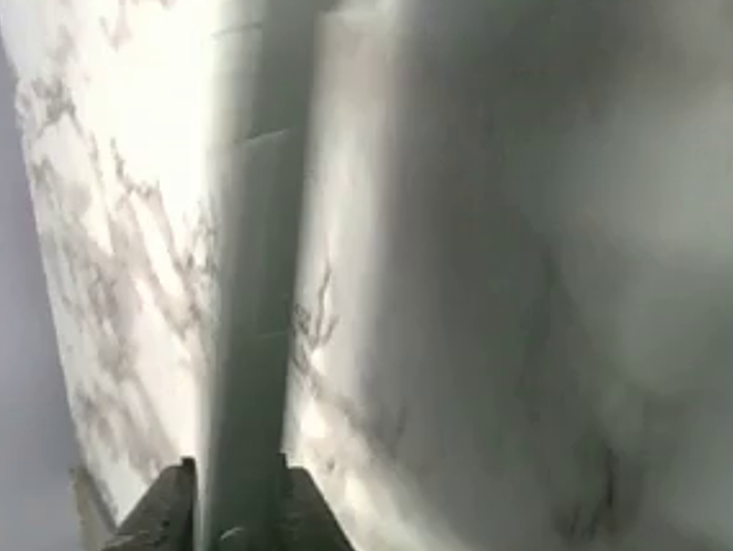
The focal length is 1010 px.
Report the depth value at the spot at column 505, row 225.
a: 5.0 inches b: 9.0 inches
a
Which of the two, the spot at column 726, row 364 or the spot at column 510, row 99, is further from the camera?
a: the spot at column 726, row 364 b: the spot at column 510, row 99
b
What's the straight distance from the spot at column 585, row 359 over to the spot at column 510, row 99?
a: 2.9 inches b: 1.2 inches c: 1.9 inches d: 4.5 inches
b
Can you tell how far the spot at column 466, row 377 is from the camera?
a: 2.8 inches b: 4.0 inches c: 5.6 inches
c
